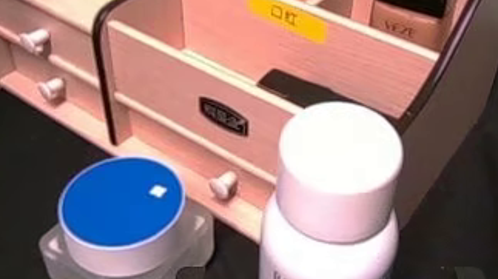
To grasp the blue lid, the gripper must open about 54 millimetres.
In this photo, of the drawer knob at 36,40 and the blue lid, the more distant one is the drawer knob.
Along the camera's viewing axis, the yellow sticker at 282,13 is 316 millimetres out.
